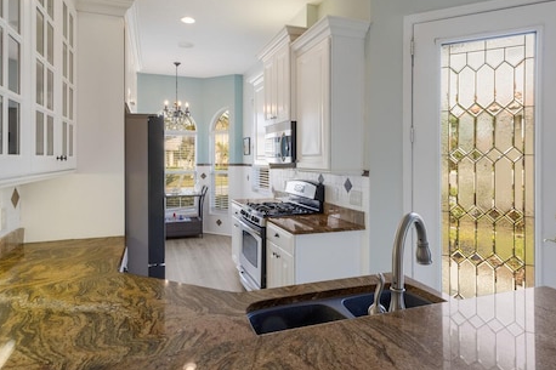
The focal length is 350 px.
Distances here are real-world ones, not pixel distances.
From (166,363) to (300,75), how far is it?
2.71 meters

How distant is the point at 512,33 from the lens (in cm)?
209

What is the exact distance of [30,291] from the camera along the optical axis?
53.8 inches

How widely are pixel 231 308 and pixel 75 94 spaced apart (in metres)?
1.67

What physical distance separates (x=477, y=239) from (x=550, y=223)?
0.38 m

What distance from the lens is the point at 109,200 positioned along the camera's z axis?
7.30ft

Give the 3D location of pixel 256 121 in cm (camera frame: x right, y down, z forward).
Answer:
(-29, -86, 467)

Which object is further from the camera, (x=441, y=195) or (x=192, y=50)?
(x=192, y=50)

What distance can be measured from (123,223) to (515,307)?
2.08 meters

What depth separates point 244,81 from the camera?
5952 mm

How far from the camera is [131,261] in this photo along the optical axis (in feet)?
7.72

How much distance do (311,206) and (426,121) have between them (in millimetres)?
1395

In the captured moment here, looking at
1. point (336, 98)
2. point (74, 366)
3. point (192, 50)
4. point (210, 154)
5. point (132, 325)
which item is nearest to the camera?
point (74, 366)

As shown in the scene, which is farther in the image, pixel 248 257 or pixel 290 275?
pixel 248 257

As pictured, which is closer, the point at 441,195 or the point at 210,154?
the point at 441,195

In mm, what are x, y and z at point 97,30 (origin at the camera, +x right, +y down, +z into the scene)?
(-1146, -980, 2120)

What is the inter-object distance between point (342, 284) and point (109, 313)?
0.86 meters

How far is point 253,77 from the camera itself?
18.1 ft

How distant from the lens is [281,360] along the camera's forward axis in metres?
0.68

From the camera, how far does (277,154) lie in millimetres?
3361

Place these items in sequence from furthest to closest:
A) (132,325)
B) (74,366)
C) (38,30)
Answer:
(38,30) → (132,325) → (74,366)

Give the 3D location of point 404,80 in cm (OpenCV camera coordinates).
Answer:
(87, -72, 241)

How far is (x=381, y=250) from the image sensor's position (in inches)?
101
